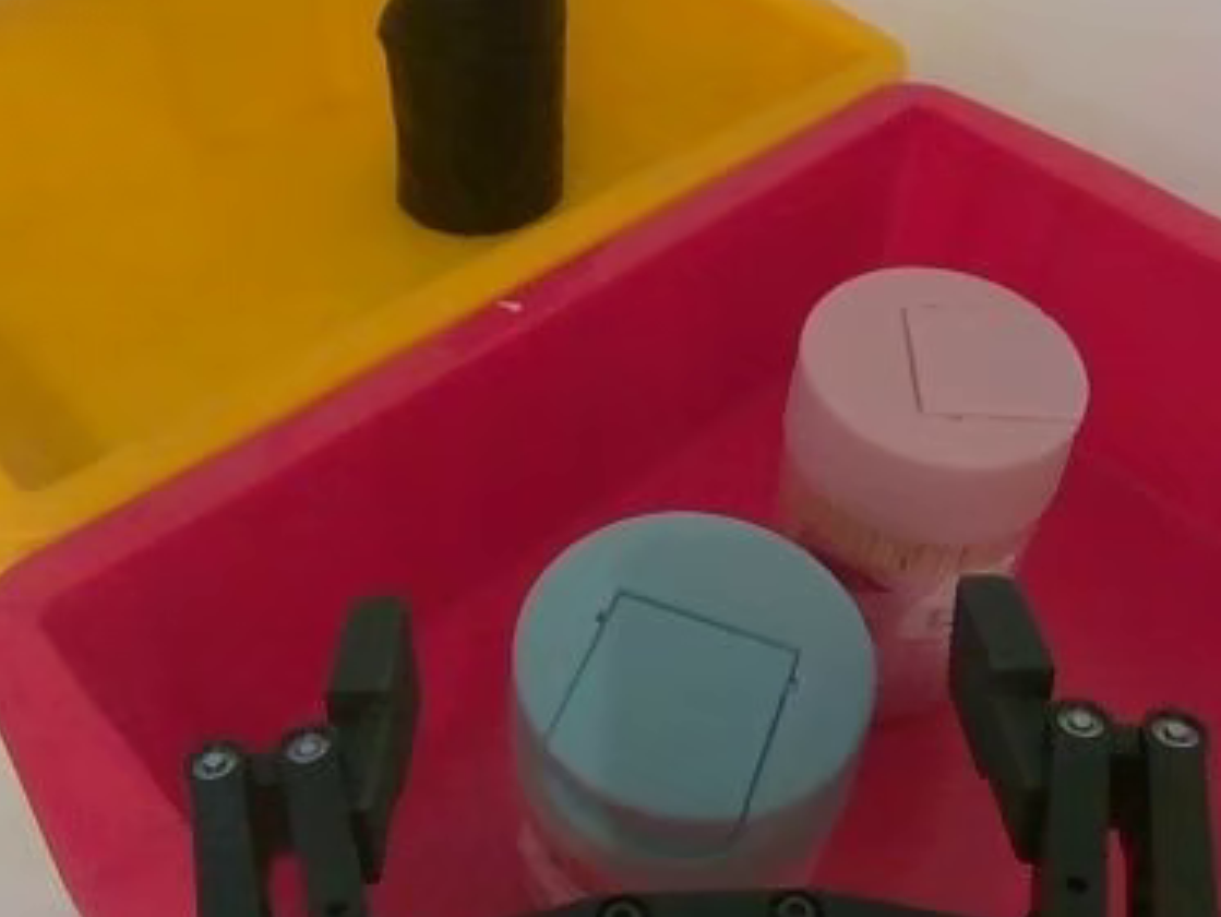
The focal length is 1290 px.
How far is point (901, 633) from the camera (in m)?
0.231
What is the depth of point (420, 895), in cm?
22.9
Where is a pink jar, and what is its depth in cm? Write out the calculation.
Location: (937, 397)
Endpoints: (785, 423), (1025, 543)
Size in the image = sqrt((1025 - 785)^2 + (543 - 423)^2) = 268 px
Actual size: about 4.5 cm
Depth = focal length * actual size / size in the image = 1290 * 4.5 / 268 = 21.7 cm
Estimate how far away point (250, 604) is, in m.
0.222
